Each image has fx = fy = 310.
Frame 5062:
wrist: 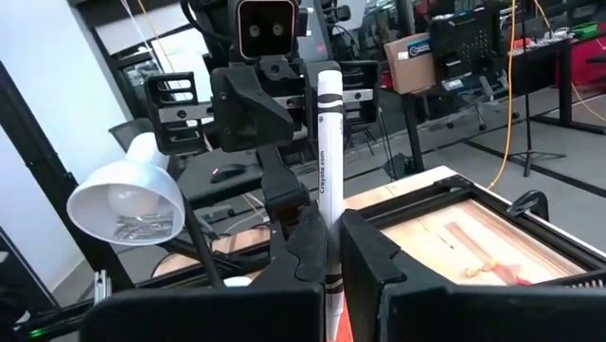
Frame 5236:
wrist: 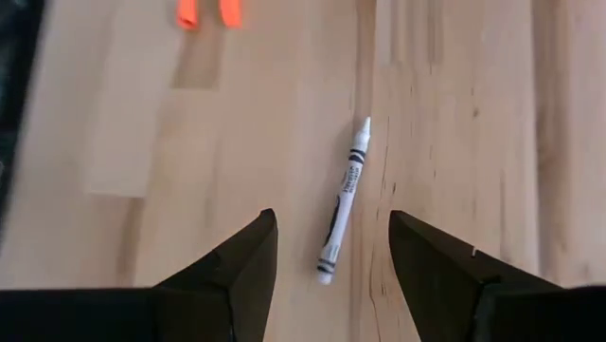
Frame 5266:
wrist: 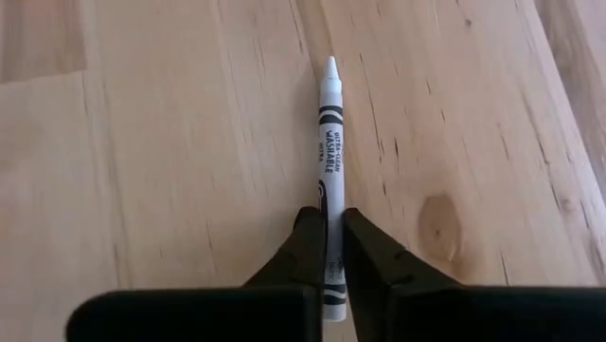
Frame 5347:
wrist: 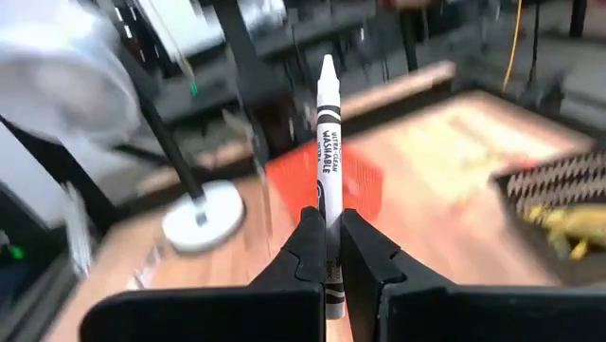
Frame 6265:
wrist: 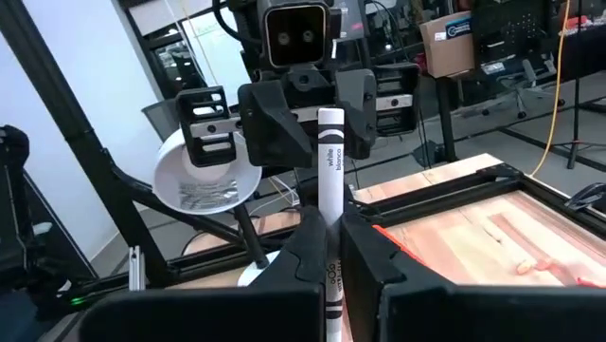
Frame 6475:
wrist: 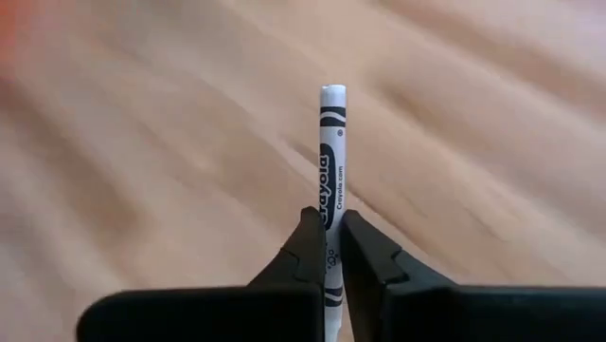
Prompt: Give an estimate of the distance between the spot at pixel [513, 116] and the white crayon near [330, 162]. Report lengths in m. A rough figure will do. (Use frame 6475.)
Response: approx. 0.1 m

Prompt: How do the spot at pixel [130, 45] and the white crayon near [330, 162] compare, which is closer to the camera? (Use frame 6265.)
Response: the white crayon near [330, 162]

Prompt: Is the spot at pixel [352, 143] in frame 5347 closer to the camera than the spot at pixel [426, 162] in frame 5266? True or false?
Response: false

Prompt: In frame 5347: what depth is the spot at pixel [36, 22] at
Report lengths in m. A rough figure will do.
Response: approx. 0.3 m

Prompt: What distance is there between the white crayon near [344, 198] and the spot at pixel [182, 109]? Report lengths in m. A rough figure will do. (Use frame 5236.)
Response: approx. 0.1 m

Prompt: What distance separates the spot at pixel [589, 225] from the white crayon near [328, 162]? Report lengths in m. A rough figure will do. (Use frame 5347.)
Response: approx. 0.3 m

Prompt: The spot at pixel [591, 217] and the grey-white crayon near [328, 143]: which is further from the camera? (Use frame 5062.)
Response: the spot at pixel [591, 217]

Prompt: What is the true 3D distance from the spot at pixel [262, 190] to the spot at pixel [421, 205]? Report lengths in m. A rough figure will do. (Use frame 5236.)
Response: approx. 0.1 m

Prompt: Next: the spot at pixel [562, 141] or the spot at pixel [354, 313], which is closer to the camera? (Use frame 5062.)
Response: the spot at pixel [354, 313]

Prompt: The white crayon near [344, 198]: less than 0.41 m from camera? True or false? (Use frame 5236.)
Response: true

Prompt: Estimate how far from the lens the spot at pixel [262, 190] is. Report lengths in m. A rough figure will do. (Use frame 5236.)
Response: approx. 0.2 m

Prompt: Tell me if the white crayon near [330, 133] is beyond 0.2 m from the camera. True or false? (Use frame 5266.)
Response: false

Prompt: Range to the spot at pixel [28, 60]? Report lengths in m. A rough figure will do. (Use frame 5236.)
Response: approx. 0.2 m

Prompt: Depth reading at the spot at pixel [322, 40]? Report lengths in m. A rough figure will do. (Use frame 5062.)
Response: approx. 1.0 m

